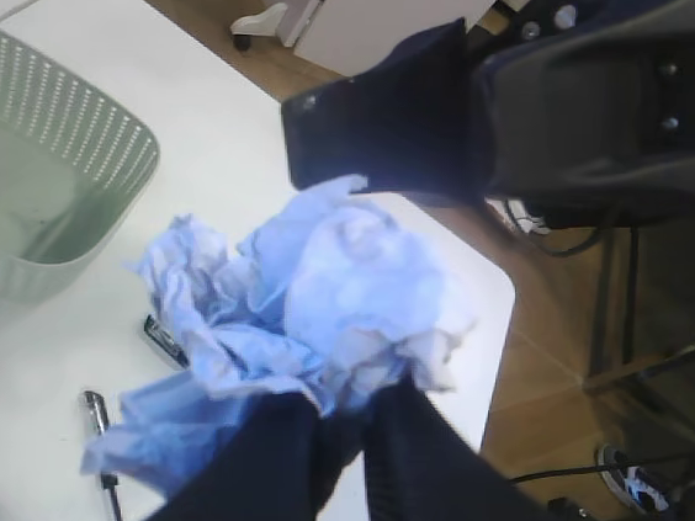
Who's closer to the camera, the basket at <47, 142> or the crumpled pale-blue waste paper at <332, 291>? the crumpled pale-blue waste paper
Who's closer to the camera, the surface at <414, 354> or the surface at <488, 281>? the surface at <414, 354>
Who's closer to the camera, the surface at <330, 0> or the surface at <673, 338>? the surface at <330, 0>
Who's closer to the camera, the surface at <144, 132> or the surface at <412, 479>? the surface at <412, 479>
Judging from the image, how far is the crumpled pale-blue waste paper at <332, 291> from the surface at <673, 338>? 101.2 inches
